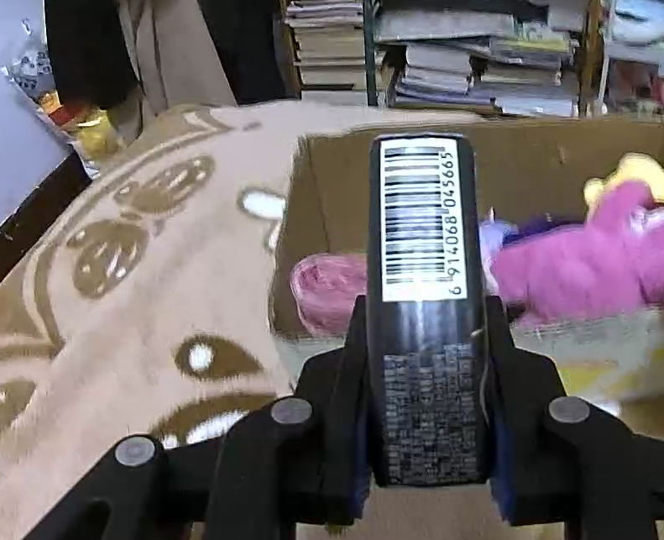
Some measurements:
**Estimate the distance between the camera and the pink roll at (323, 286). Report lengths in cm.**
About 19.6 centimeters

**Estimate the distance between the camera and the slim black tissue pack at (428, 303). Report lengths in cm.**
About 8.3 centimeters

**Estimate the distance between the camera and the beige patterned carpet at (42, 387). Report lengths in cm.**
About 32.9 centimeters

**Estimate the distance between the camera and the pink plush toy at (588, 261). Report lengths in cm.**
About 20.3 centimeters

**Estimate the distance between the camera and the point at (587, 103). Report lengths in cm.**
About 98.8 centimeters

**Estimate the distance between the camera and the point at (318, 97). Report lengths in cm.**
About 115.6 centimeters

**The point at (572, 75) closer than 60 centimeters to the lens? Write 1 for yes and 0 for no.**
0

